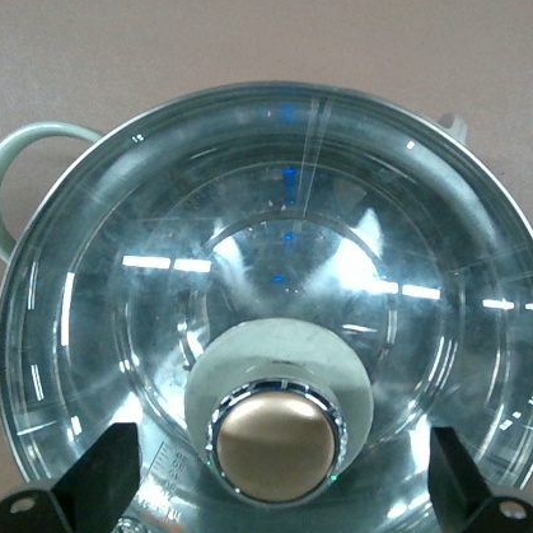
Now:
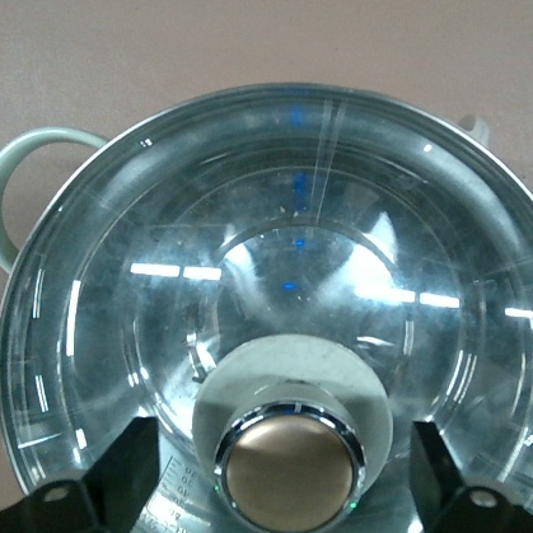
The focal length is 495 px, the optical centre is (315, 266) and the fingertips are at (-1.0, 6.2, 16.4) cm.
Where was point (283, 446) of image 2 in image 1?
[270, 421]
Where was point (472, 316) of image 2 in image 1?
[451, 305]
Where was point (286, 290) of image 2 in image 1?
[274, 281]
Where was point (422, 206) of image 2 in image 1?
[403, 198]
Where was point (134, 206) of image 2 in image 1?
[128, 198]
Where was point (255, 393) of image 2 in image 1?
[243, 373]
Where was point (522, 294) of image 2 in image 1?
[498, 286]
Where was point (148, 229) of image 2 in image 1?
[140, 221]
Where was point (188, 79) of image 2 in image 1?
[179, 76]
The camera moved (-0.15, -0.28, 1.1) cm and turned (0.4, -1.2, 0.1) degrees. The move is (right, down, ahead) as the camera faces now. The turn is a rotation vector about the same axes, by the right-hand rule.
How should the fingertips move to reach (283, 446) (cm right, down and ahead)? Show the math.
Match in image 1: (270, 421)
Lens distortion: small
With the camera's turn undone = (270, 421) rotated by (-0.4, 1.2, -0.1) degrees = (281, 425)
Parallax in y = 425 - 446 = -21 px
Pixels from centre = 425 - 266 = 159 px
Depth = (focal length * move down - pixels from centre * move ahead) / parallax = (495 * (-0.28) - 159 * 1.1) / (-21) = (-138.6 - 174.9) / (-21) = -313.5 / (-21) = 14.9 cm
Right of the camera = (x - centre x) * depth / focal length = (283 - 315) * 14.9 / 495 = -1.0 cm
Down from the camera = (y - centre y) * depth / focal length = (446 - 266) * 14.9 / 495 = 5.4 cm
Offset = (right, down, depth) - fingertips = (-1.0, 5.4, 14.9) - (-1.0, 6.2, 16.4) = (0.0, -0.8, -1.5) cm
Between the fingers? yes
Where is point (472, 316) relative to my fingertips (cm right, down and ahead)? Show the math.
Match in image 1: (451, 305)
Lens distortion: small
With the camera's turn undone = (451, 305) rotated by (-0.4, 1.2, -0.1) degrees = (462, 308)
Parallax in x = 462 - 472 = -10 px
Pixels from centre = 462 - 315 = 147 px
Depth = (focal length * move right - pixels from centre * move ahead) / parallax = (495 * (-0.15) - 147 * 1.1) / (-10) = (-74.25 - 161.7) / (-10) = -235.95 / (-10) = 23.6 cm
Right of the camera = (x - centre x) * depth / focal length = (472 - 315) * 23.6 / 495 = 7.5 cm
Down from the camera = (y - centre y) * depth / focal length = (316 - 266) * 23.6 / 495 = 2.4 cm
Offset = (right, down, depth) - fingertips = (7.5, 2.4, 23.6) - (-1.0, 6.2, 16.4) = (8.5, -3.8, 7.2) cm
Between the fingers? no
